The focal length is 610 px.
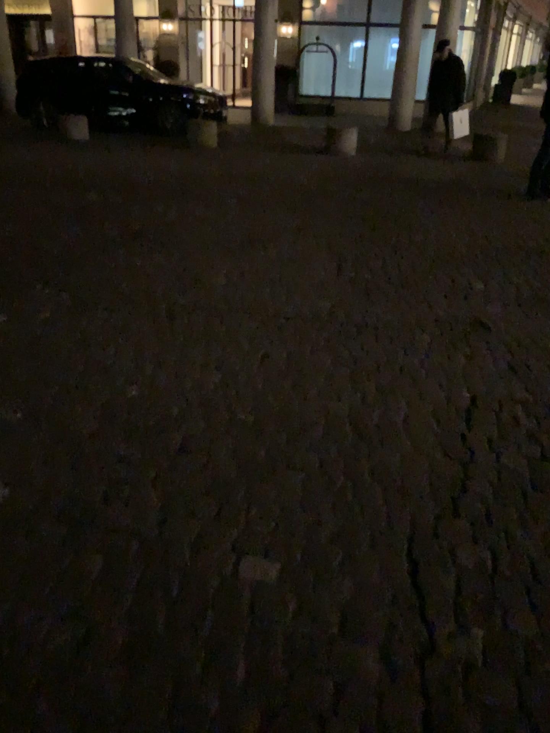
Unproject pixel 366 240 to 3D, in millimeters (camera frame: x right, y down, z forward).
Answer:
(720, -915, 4762)

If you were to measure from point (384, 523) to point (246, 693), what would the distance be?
675 millimetres

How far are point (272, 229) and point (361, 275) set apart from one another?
4.05 feet

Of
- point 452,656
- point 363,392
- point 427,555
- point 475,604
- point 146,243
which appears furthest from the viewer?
point 146,243

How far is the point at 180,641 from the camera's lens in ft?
4.66

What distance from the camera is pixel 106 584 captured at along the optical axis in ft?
5.13

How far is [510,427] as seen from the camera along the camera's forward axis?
236 cm

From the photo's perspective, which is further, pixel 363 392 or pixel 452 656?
pixel 363 392

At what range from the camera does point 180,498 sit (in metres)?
1.88

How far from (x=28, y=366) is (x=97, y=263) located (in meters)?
1.53

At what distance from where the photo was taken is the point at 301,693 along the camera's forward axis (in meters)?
1.31

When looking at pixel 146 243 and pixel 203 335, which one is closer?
pixel 203 335

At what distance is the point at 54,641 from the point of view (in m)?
1.40

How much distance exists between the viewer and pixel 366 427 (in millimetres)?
2307

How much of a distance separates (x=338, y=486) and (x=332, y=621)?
0.53 metres

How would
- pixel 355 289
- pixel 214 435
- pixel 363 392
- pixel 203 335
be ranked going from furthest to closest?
pixel 355 289 → pixel 203 335 → pixel 363 392 → pixel 214 435

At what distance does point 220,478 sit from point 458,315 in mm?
1997

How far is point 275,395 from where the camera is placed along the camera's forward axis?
2.50 meters

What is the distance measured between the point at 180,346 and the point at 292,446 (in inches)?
37.4

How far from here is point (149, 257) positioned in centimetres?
418

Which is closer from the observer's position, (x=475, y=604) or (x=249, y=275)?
(x=475, y=604)

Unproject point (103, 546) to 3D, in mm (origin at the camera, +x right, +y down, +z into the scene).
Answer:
(-468, 517, 1684)

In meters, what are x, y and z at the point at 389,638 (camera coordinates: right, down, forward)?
(0.27, 0.66, 1.44)
